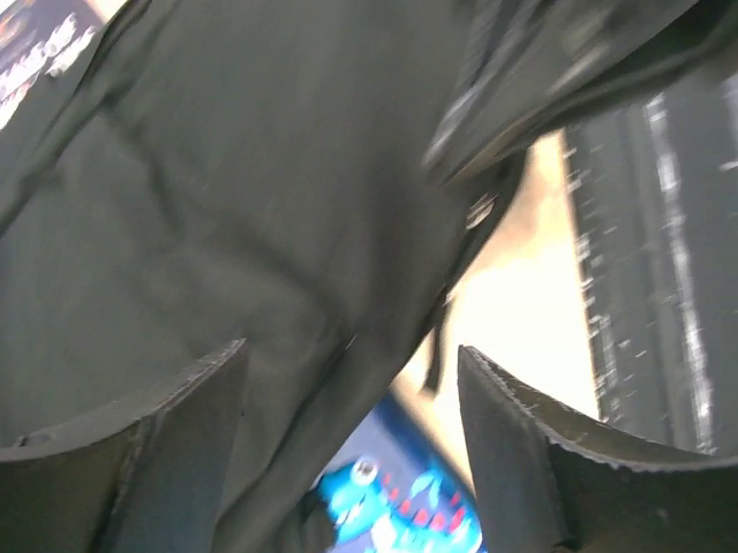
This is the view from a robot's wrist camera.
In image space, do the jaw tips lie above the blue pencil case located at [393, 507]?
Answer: yes
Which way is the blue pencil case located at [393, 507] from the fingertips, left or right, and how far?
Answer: right 1.8 cm
